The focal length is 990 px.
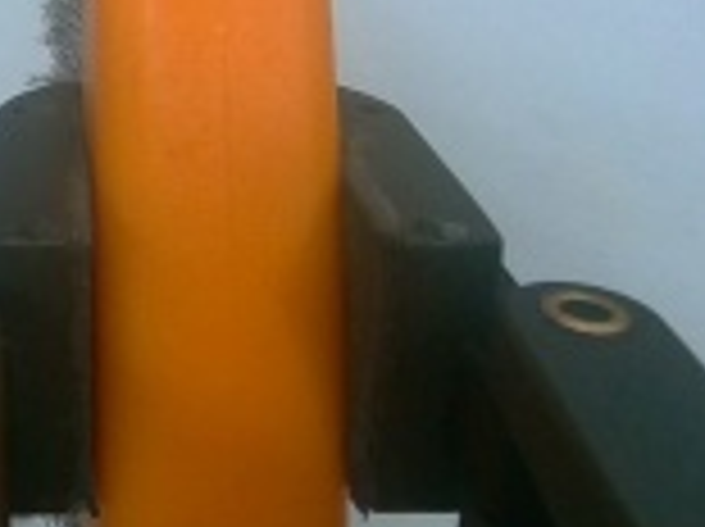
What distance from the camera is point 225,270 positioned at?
82mm

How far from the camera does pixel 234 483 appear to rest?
0.084 m

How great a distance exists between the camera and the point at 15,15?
0.803 ft

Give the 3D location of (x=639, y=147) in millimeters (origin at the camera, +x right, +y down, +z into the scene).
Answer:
(65, -28, 251)

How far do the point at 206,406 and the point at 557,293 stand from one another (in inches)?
1.15

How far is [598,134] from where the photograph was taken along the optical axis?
0.826ft

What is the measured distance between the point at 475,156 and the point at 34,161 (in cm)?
16.8

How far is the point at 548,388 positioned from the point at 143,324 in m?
0.032

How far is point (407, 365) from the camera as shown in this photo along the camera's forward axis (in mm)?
84

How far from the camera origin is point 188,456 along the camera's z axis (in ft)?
0.272

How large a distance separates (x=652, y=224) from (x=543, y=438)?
0.180 meters

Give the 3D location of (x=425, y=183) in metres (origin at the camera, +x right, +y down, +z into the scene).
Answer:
(0.006, -0.007, 0.088)

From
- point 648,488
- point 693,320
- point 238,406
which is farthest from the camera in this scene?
point 693,320

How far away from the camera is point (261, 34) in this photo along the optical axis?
0.078 metres

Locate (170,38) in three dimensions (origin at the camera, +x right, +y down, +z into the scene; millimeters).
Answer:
(-14, -18, 76)

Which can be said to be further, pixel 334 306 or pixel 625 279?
pixel 625 279

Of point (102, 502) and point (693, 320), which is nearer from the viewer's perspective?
point (102, 502)

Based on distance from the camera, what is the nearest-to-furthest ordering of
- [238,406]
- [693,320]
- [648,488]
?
[648,488] < [238,406] < [693,320]

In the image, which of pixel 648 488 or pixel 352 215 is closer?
pixel 648 488

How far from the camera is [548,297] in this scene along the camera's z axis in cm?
8.3

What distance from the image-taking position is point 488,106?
251 millimetres

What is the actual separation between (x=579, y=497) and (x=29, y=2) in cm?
22.2
